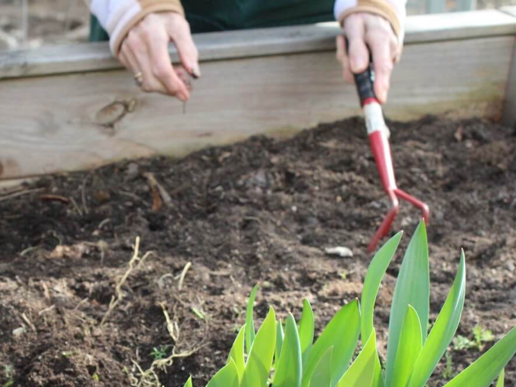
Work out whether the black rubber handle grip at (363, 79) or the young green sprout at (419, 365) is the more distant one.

the black rubber handle grip

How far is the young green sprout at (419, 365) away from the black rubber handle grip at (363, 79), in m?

approx. 0.62 meters

